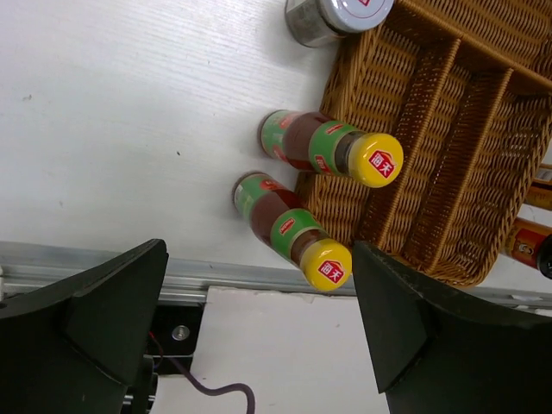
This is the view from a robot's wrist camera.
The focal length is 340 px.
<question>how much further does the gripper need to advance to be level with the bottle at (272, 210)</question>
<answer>around 0.092 meters</answer>
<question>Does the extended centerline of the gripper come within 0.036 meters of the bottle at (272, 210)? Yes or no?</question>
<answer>no</answer>
